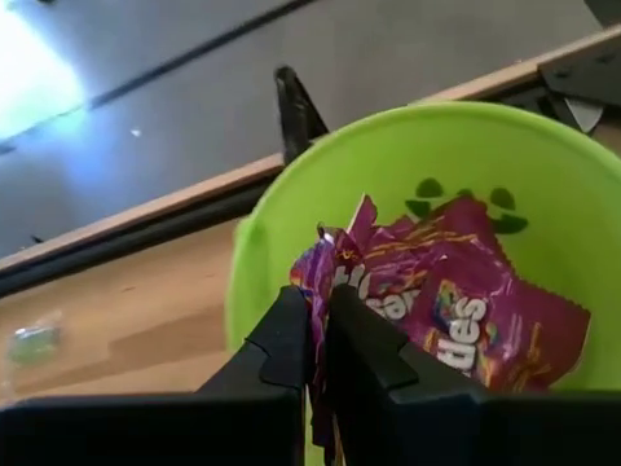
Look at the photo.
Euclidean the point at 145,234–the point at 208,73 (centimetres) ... 154.3
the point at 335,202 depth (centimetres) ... 20.1
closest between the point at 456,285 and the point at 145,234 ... point at 456,285
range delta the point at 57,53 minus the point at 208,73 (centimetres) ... 52.2
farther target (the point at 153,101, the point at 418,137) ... point at 153,101
